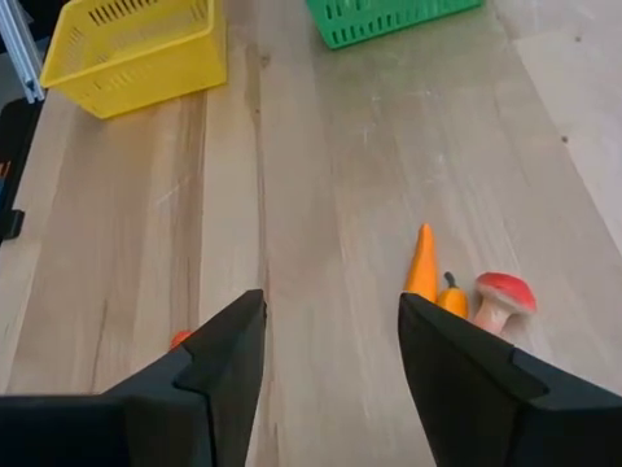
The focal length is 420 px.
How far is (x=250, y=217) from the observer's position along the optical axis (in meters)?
0.284

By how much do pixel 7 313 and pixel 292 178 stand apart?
0.232 metres

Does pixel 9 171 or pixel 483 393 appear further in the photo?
pixel 9 171

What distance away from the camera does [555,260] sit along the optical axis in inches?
8.77

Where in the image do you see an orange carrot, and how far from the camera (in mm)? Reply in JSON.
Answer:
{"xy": [421, 260], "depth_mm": 230}

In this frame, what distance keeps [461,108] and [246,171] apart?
153mm

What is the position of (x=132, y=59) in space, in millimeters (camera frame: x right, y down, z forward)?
(-137, -134, 317)

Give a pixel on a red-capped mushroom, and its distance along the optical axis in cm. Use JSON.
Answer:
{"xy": [503, 299], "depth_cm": 19.8}

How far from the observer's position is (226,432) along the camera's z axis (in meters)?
0.068

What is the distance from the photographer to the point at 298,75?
338 mm

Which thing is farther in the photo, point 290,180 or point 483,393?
point 290,180

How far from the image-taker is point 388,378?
0.216 metres

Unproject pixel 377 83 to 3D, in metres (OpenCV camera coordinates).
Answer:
(0.049, -0.111, 0.312)

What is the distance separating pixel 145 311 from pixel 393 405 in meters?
0.164

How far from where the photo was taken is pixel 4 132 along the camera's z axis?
1.932 meters

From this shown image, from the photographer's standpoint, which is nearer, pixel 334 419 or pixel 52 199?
pixel 334 419

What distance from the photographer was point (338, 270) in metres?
0.250

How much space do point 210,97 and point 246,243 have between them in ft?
0.490

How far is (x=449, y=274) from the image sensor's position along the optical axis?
0.232 meters
